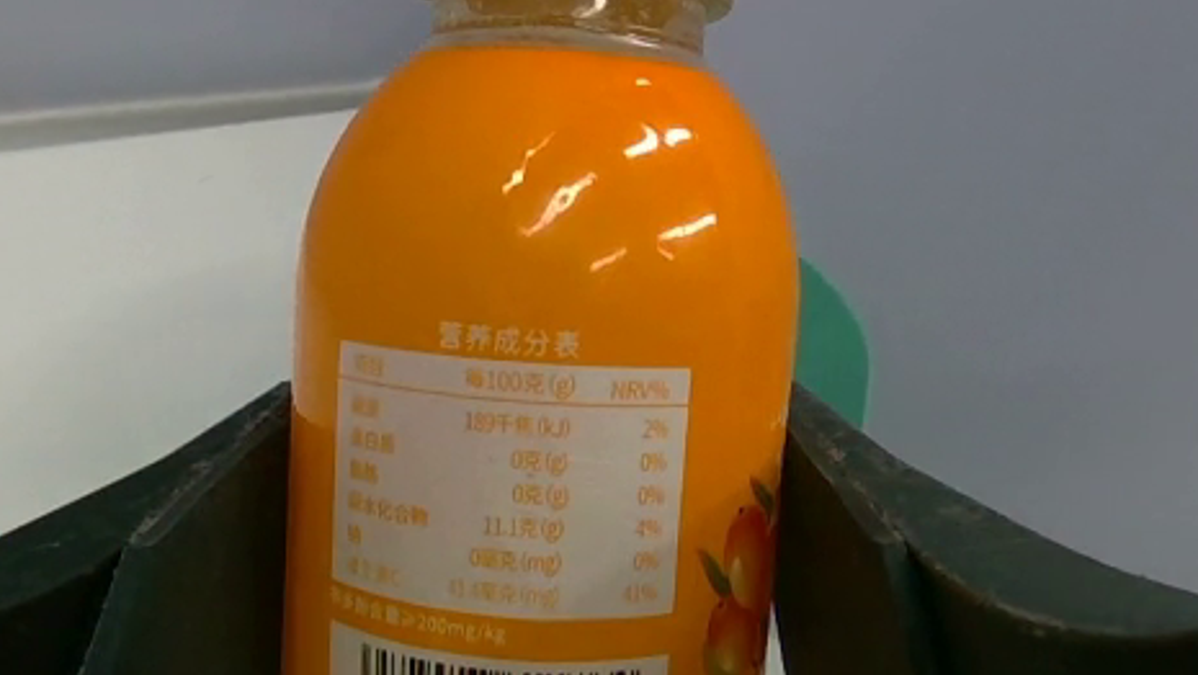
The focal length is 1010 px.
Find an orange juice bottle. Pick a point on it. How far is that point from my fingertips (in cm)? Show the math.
Where the fingertips would meet: pixel (542, 403), depth ≈ 14.9 cm
Orange juice bottle: pixel (550, 264), depth ≈ 10.0 cm
Ahead = object depth - fingertip depth = 10.0 - 14.9 = -4.9 cm
Right of the fingertips ≈ 0.3 cm
Down from the fingertips ≈ -1.9 cm
Distance = √(ahead² + right² + down²) = √((-4.9)² + 0.3² + (-1.9)²) = 5.3 cm
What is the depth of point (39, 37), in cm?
60.8
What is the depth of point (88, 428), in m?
0.546
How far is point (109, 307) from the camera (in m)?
0.601
